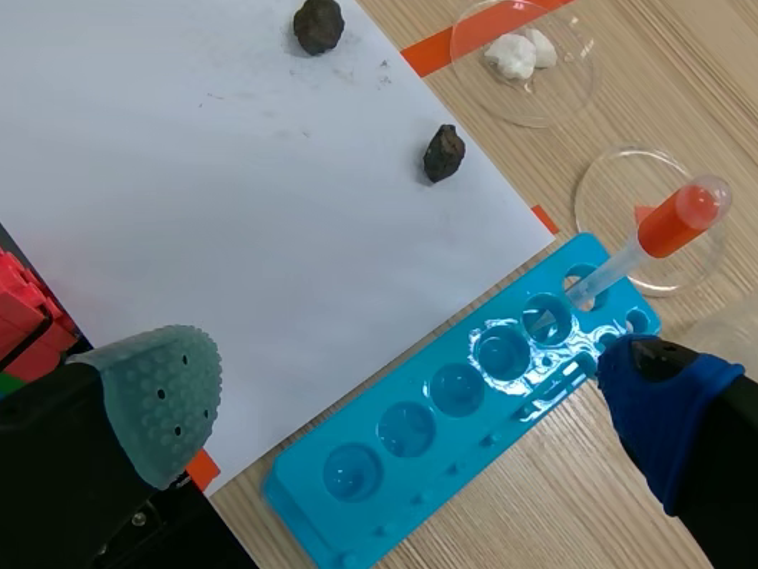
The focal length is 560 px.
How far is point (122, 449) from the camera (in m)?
0.09
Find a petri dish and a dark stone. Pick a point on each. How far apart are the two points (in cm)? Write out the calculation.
Petri dish: pixel (556, 92), depth ≈ 33.5 cm
Dark stone: pixel (444, 155), depth ≈ 28.4 cm
Gap across the image ≈ 8.5 cm
Depth gap = 33.5 - 28.4 = 5.1 cm
Distance = √(gap across the image² + depth gap²) = √(8.5² + 5.1²) = 9.9 cm
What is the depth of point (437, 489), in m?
0.21
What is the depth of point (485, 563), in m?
0.26
